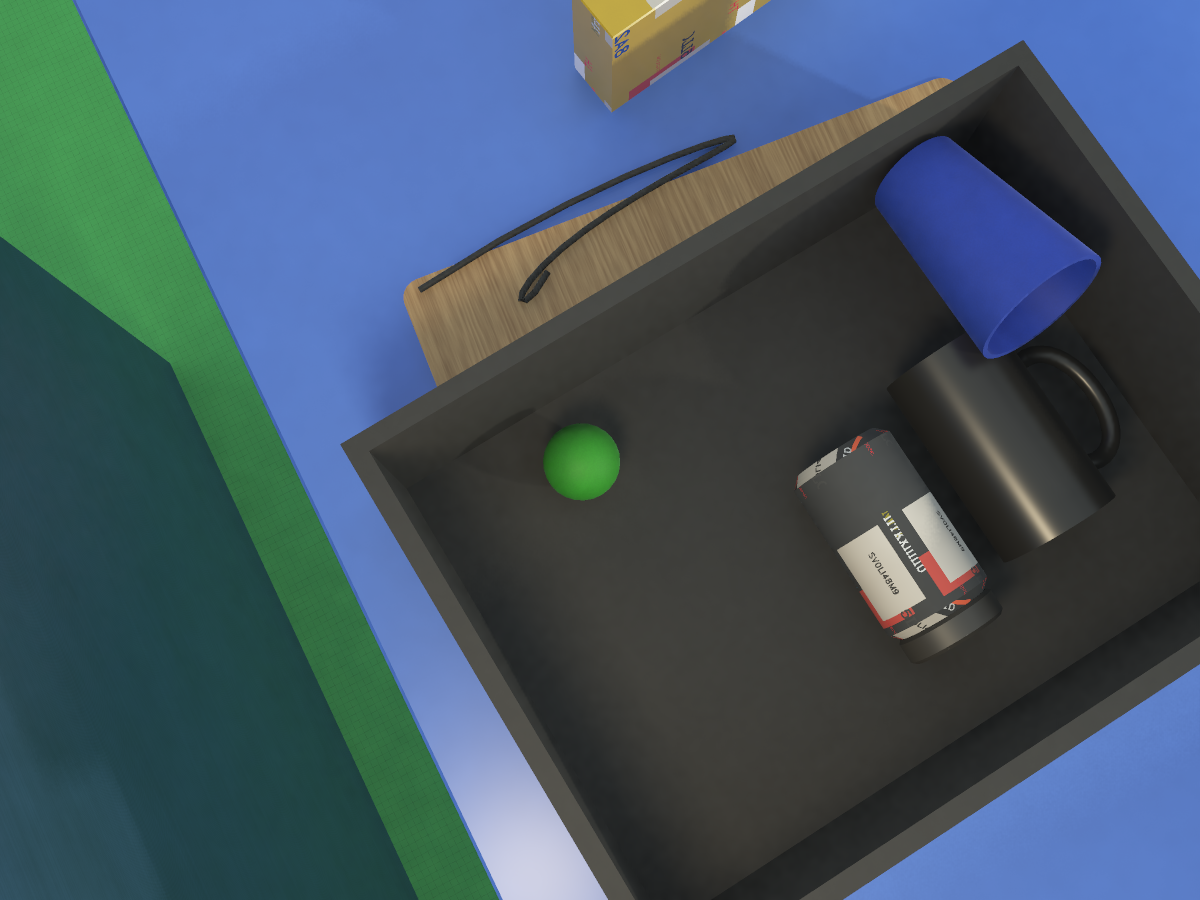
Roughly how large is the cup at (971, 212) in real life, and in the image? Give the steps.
Real span ≈ 11.8 cm
Edge pixels: (920, 144), (1053, 322)
Span in pixels = √((1053 − 920)² + (322 − 144)²) = 222 px
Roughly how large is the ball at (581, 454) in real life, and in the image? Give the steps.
Real span ≈ 4.1 cm
Edge pixels: (581, 423), (581, 499)
Span in pixels = 499 − 423 = 76 px
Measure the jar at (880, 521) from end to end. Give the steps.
Real span ≈ 11.7 cm
Edge pixels: (834, 451), (961, 642)
Span in pixels = √((961 − 834)² + (642 − 451)²) = 229 px
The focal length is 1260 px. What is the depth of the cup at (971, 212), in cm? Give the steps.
Distance = focal length × real span ÷ span in pixels = 1260 × 11.8 ÷ 222 = 67.0 cm
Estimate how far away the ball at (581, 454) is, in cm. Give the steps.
Distance = focal length × real span ÷ span in pixels = 1260 × 4.1 ÷ 76 = 68.0 cm
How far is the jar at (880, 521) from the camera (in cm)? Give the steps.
Distance = focal length × real span ÷ span in pixels = 1260 × 11.7 ÷ 229 = 64.4 cm
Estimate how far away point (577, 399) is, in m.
0.729
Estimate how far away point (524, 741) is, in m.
0.579
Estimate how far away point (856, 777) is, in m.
0.689
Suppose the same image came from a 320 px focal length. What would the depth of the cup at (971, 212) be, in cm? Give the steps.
Distance = focal length × real span ÷ span in pixels = 320 × 11.8 ÷ 222 = 17.0 cm
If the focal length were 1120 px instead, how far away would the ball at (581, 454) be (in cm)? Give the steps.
Distance = focal length × real span ÷ span in pixels = 1120 × 4.1 ÷ 76 = 60.4 cm
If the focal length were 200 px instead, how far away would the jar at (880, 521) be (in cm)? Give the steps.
Distance = focal length × real span ÷ span in pixels = 200 × 11.7 ÷ 229 = 10.2 cm
